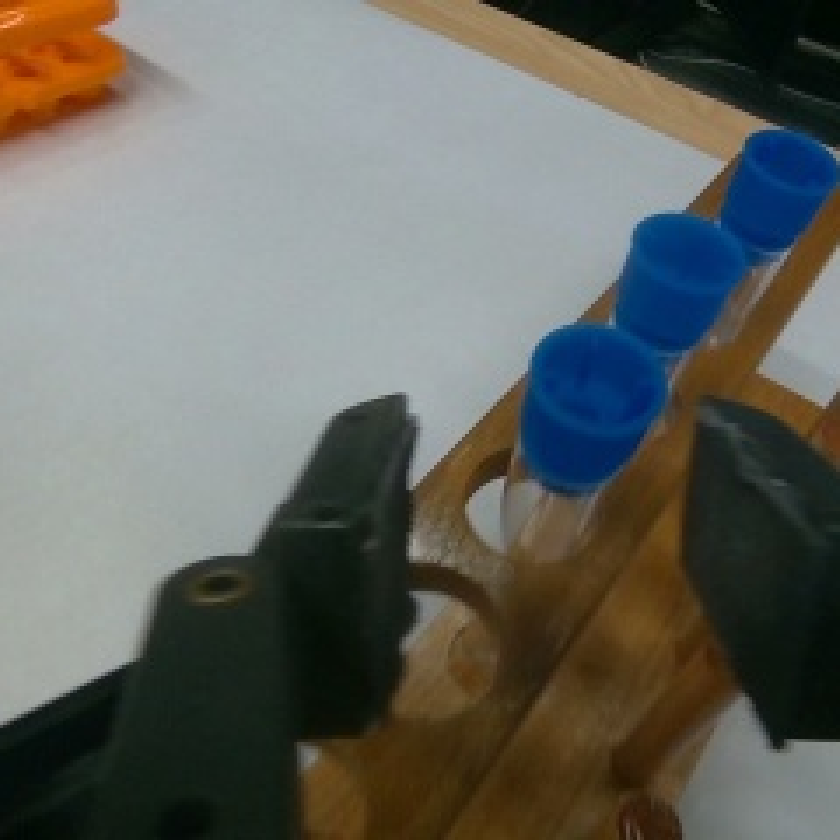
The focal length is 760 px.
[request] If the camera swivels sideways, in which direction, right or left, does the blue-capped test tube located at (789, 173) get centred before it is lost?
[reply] Right
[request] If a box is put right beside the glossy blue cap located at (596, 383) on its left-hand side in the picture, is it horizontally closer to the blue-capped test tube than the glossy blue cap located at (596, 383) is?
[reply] No
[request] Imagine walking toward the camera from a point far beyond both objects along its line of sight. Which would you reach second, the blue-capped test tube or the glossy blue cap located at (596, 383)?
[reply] The glossy blue cap
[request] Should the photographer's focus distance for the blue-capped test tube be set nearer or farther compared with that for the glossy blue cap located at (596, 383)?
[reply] Farther
